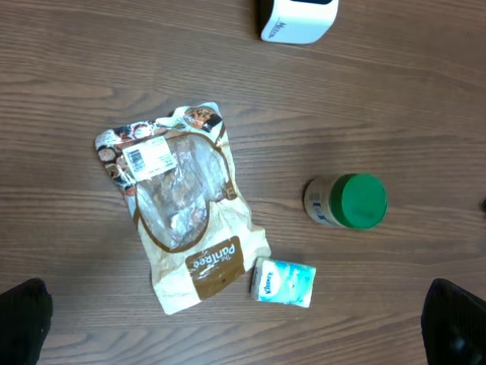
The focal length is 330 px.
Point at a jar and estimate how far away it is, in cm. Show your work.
Pixel: (345, 199)
Opposite edges: (304, 201), (386, 201)
Apparent size = 386 − 304 = 82 px
Real size ≈ 9.9 cm
Depth = focal length × real size / apparent size = 330 × 9.9 / 82 = 39.8 cm
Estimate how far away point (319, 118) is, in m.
0.47
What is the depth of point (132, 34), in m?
0.40
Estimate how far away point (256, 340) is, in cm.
42.9
